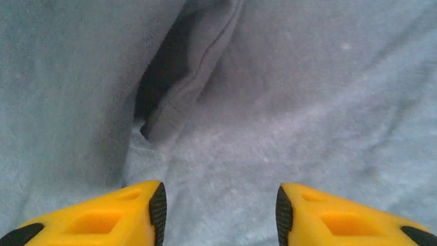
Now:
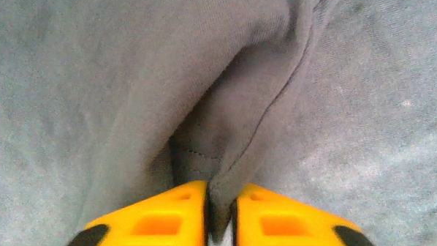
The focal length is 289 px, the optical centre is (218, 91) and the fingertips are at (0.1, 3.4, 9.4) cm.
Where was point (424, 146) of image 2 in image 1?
[360, 86]
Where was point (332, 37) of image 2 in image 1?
out of view
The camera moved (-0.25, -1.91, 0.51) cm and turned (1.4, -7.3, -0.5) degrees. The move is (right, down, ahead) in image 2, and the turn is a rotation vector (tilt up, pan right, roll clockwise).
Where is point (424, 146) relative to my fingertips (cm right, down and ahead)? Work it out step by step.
Same point in image 1: (360, 86)
Lens distortion: small
With the camera's turn undone = (360, 86) rotated by (-1.4, 7.3, 0.5) degrees = (409, 94)
Disparity in y = 94 - 146 = -52 px
Pixels from centre = 94 - 91 = 3 px
Depth = (focal length · move down - pixels from centre · move ahead) / disparity = (289 · (-1.91) - 3 · 0.51) / (-52) = (-551.99 - 1.53) / (-52) = -553.52 / (-52) = 10.6 cm
Right of the camera = (x - centre x) · depth / focal length = (424 - 218) · 10.6 / 289 = 7.6 cm
Down from the camera = (y - centre y) · depth / focal length = (146 - 91) · 10.6 / 289 = 2.0 cm
Offset = (right, down, depth) - fingertips = (7.6, 2.0, 10.6) - (0.1, 3.4, 9.4) = (7.5, -1.4, 1.2) cm
Between the fingers? no
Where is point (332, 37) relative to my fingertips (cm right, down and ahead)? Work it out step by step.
Same point in image 1: out of view, so can't triangulate
Depth by eye ≈ 10.2 cm
Right of the camera = (x - centre x) · depth / focal length = (332 - 218) · 10.2 / 289 = 4.0 cm
Down from the camera = (y - centre y) · depth / focal length = (37 - 91) · 10.2 / 289 = -1.9 cm
Offset = (right, down, depth) - fingertips = (4.0, -1.9, 10.2) - (0.1, 3.4, 9.4) = (3.9, -5.3, 0.8) cm
Between the fingers? no
